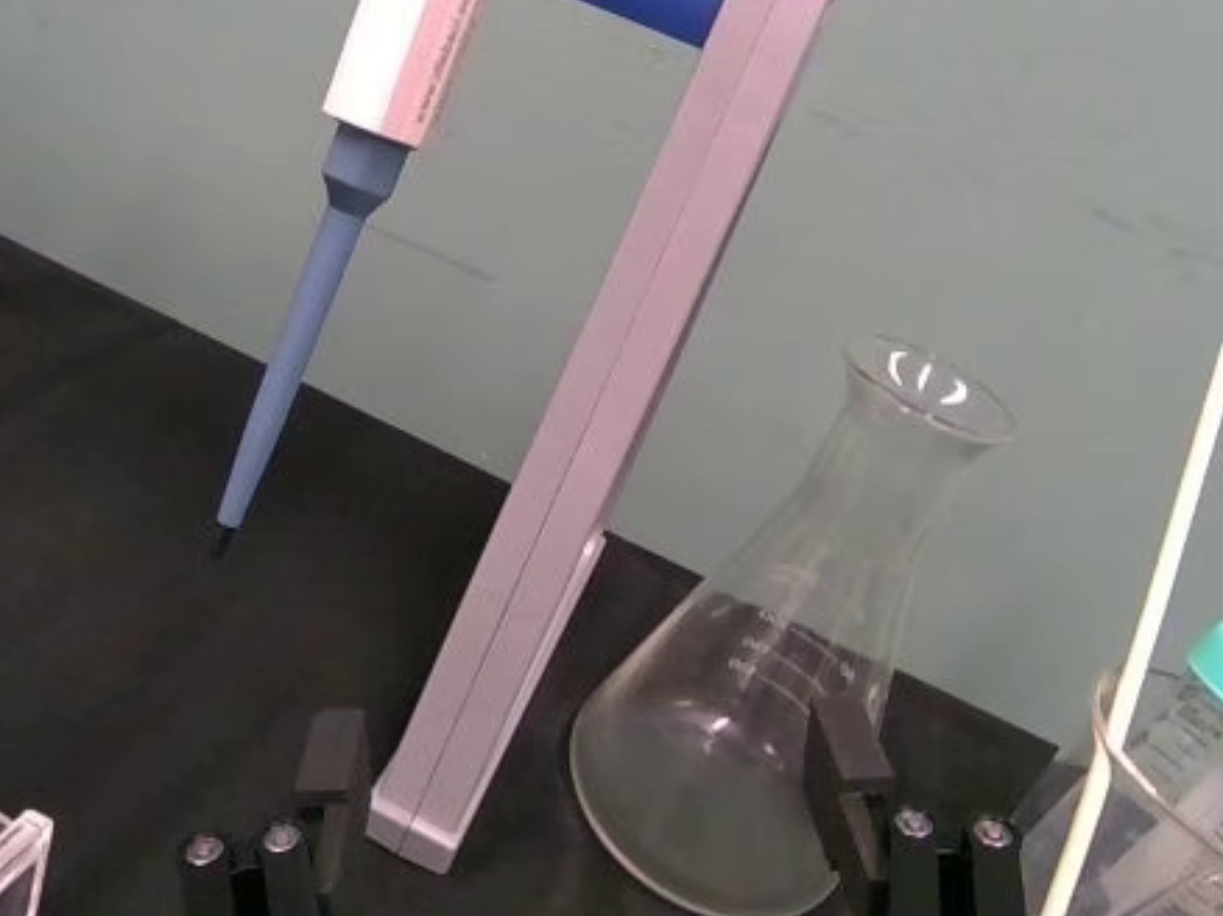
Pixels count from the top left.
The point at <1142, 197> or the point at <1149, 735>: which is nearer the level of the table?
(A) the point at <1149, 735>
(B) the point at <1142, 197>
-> A
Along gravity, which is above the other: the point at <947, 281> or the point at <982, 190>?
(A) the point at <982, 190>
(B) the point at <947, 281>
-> A
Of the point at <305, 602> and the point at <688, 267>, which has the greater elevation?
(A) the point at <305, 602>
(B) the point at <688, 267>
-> B
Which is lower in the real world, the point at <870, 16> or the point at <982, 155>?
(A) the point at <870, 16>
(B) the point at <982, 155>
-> B
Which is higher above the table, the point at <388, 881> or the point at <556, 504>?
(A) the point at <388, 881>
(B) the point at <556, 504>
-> B
